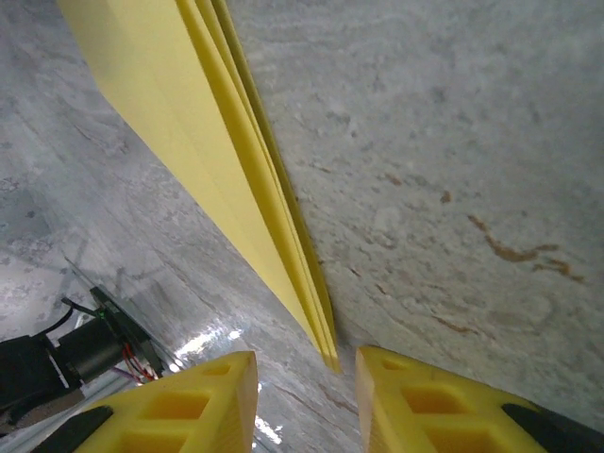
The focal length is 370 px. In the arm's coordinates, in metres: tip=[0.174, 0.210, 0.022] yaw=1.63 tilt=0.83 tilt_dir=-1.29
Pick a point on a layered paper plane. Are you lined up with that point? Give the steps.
Layered paper plane: pixel (217, 123)
Spot straight below the gripper: (329, 347)
Offset right in the image ≈ -0.037 m
Offset up in the image ≈ 0.052 m
Image right, in the arm's axes = (cos(yaw), sin(yaw)) = (cos(1.63), sin(1.63)) = (-0.059, 0.998)
Image up, in the arm's axes = (-sin(yaw), cos(yaw)) = (-0.998, -0.059)
Move = offset right × image right + offset up × image up = -0.037 × (-0.059, 0.998) + 0.052 × (-0.998, -0.059) = (-0.050, -0.040) m
Target = tip + move = (0.174, 0.210) + (-0.050, -0.040) = (0.124, 0.170) m
Length of the move = √((-0.050)² + (-0.040)²) = 0.064 m
Lined up (within 0.02 m)? 0.064 ≥ 0.02, so no
